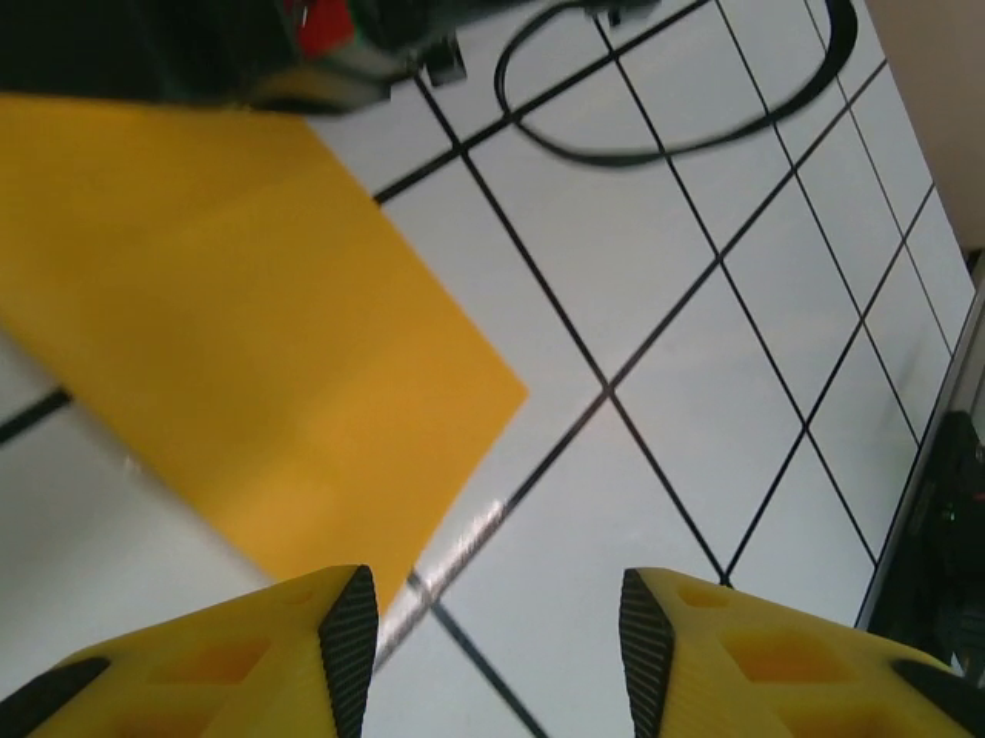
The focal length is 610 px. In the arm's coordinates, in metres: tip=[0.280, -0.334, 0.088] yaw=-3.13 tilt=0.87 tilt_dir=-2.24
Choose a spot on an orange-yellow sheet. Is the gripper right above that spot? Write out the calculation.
Orange-yellow sheet: pixel (207, 277)
Where the gripper would land: (313, 549)
Error right in the picture: about -0.031 m
Error up in the picture: about 0.066 m
Picture right, in the arm's axes = (cos(yaw), sin(yaw)) = (cos(-3.13), sin(-3.13)) = (-1.000, -0.012)
Picture up, in the arm's axes = (-sin(yaw), cos(yaw)) = (0.012, -1.000)
Move = error right * picture right + error up * picture up = -0.031 * (-1.000, -0.012) + 0.066 * (0.012, -1.000) = (0.032, -0.066) m
Target = tip + move = (0.280, -0.334) + (0.032, -0.066) = (0.312, -0.400) m
Length of the move = sqrt(0.032^2 + (-0.066)^2) = 0.073 m
Lined up (within 0.02 m)? 0.073 >= 0.02, so no
